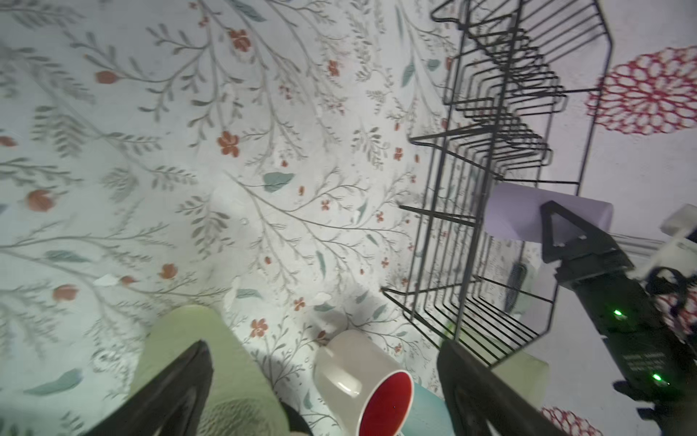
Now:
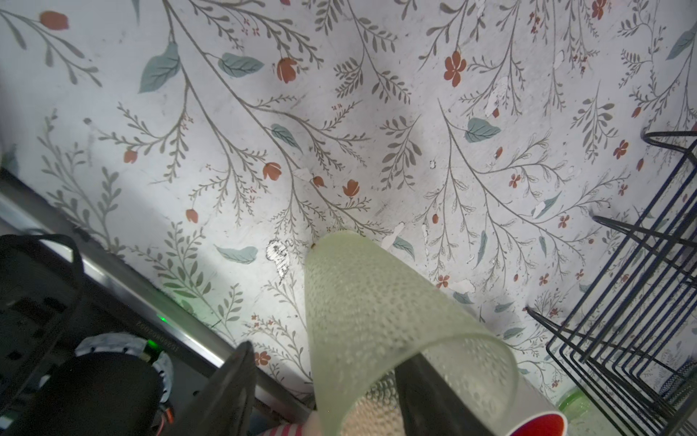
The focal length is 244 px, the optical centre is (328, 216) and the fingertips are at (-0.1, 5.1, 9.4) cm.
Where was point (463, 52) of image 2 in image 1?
[231, 129]
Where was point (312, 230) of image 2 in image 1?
[140, 323]
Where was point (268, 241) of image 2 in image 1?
[91, 355]
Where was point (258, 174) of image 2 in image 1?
[48, 302]
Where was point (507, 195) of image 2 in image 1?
[324, 217]
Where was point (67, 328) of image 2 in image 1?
out of view
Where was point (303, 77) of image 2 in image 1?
[65, 200]
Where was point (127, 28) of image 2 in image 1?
out of view
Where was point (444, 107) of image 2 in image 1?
[233, 175]
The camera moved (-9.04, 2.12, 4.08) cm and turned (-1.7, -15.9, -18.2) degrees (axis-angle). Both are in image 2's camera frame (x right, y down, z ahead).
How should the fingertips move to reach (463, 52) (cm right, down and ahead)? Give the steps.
Same point in image 1: (231, 129)
Lens distortion: small
With the camera's turn undone = (231, 129) rotated by (1.7, 15.9, 18.2) degrees = (333, 111)
Parallax in x = 333 - 463 = -130 px
Pixels from centre = 333 - 328 = 5 px
Depth = (focal length · move right - pixels from centre · move ahead) / parallax = (244 · (-9.04) - 5 · 4.08) / (-130) = (-2205.76 - 20.4) / (-130) = -2226.16 / (-130) = 17.1 cm
Right of the camera ≈ 9.5 cm
Down from the camera ≈ -10.8 cm
From the fingertips = (right, down, depth) - fingertips = (9.5, -10.8, 17.1) - (-0.1, 5.1, 9.4) = (9.6, -15.9, 7.7) cm
Would closing now pinch that exact spot? no
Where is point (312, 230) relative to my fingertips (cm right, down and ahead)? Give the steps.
Same point in image 1: (140, 323)
Lens distortion: small
With the camera's turn undone = (140, 323) rotated by (1.7, 15.9, 18.2) degrees = (213, 255)
Parallax in x = 213 - 312 = -99 px
Pixels from centre = 213 - 328 = -115 px
Depth = (focal length · move right - pixels from centre · move ahead) / parallax = (244 · (-9.04) - (-115) · 4.08) / (-99) = (-2205.76 - (-469.2)) / (-99) = -1736.56 / (-99) = 17.5 cm
Right of the camera = (x - centre x) · depth / focal length = (312 - 328) · 17.5 / 244 = -1.1 cm
Down from the camera = (y - centre y) · depth / focal length = (230 - 216) · 17.5 / 244 = 1.0 cm
From the fingertips = (right, down, depth) - fingertips = (-1.1, 1.0, 17.5) - (-0.1, 5.1, 9.4) = (-1.0, -4.1, 8.1) cm
Would closing now pinch that exact spot? no
